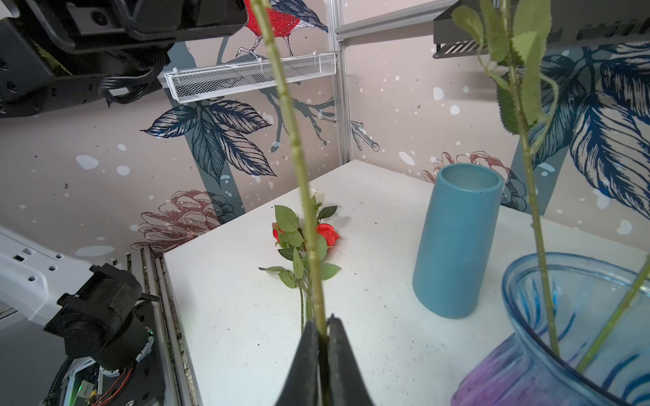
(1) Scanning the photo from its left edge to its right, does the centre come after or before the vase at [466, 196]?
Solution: before
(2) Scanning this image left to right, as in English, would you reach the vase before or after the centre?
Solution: after
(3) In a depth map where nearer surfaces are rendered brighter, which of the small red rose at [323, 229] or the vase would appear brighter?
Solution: the vase
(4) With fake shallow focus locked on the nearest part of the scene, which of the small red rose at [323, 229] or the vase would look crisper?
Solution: the vase
